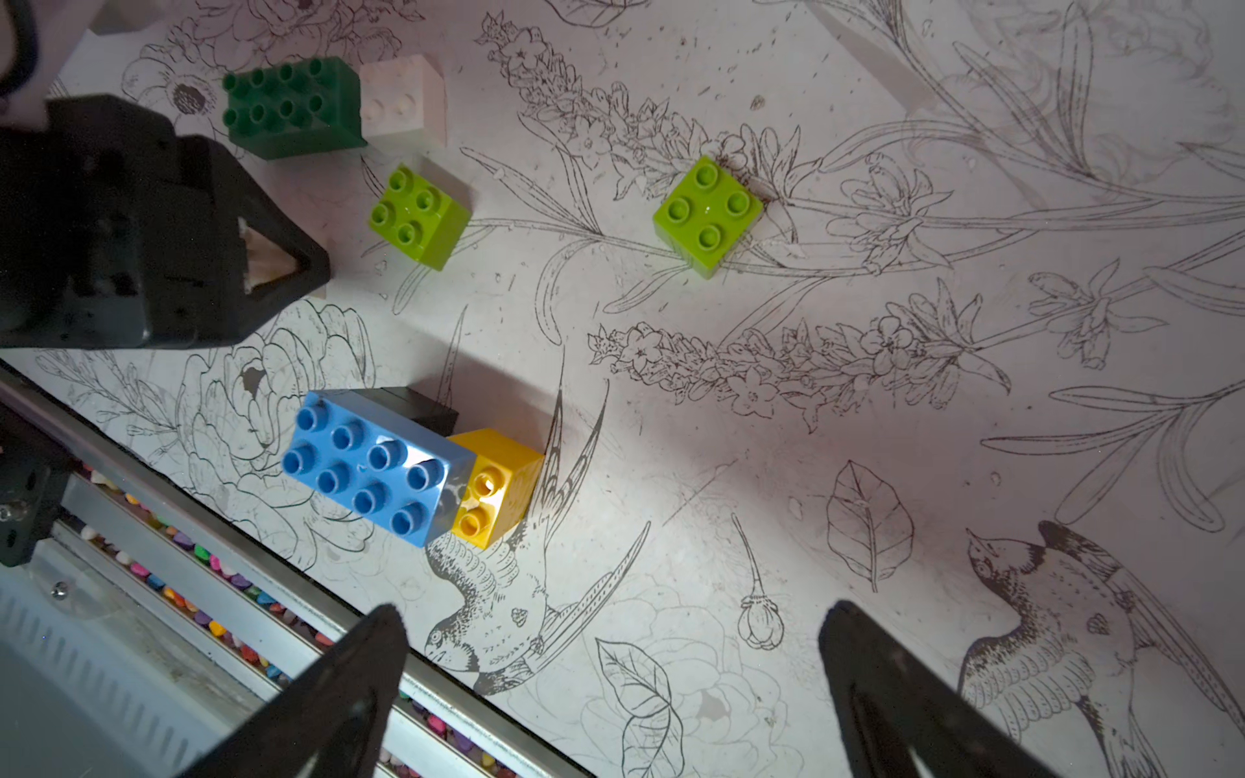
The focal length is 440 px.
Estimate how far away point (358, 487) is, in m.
0.158
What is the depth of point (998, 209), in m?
0.174
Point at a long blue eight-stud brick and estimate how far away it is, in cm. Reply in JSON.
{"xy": [382, 465], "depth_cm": 15.6}
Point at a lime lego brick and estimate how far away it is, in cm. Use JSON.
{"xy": [707, 214], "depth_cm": 17.5}
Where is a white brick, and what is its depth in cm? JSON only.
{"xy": [399, 85], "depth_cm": 20.0}
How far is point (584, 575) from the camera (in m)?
0.204
